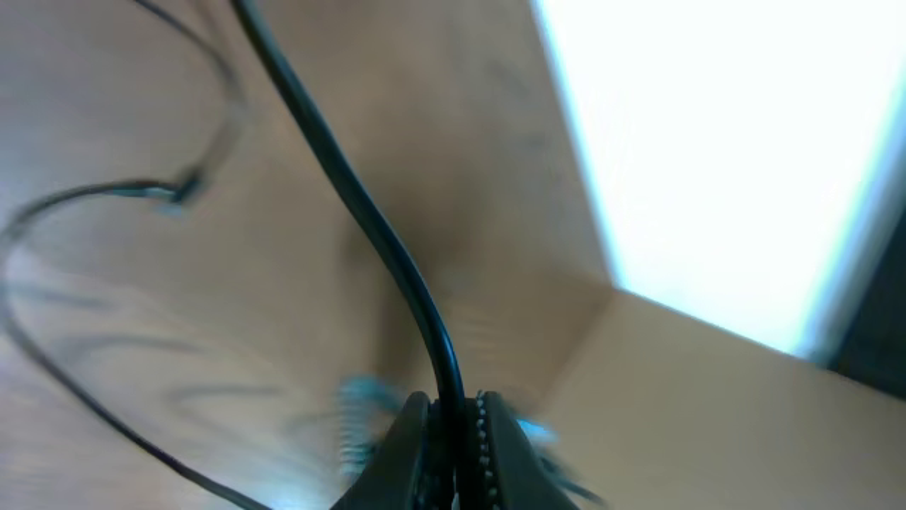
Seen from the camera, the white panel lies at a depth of 22 inches.
